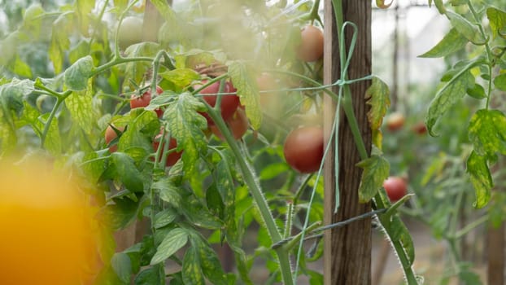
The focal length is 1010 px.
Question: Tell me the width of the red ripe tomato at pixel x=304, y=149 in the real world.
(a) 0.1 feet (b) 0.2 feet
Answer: b

